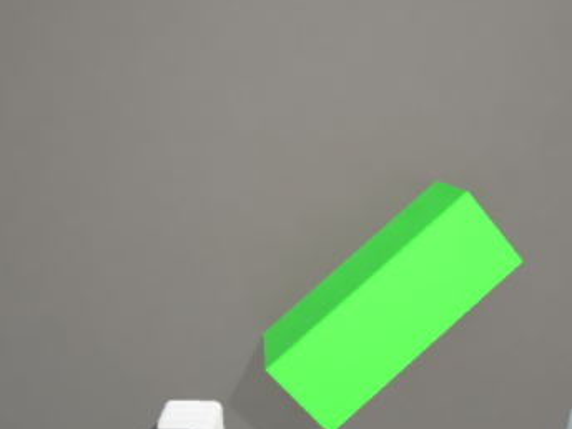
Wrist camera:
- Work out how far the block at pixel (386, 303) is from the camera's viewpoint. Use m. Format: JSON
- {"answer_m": 0.159}
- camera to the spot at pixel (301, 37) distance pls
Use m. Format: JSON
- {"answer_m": 0.173}
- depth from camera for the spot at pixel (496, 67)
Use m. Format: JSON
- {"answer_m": 0.178}
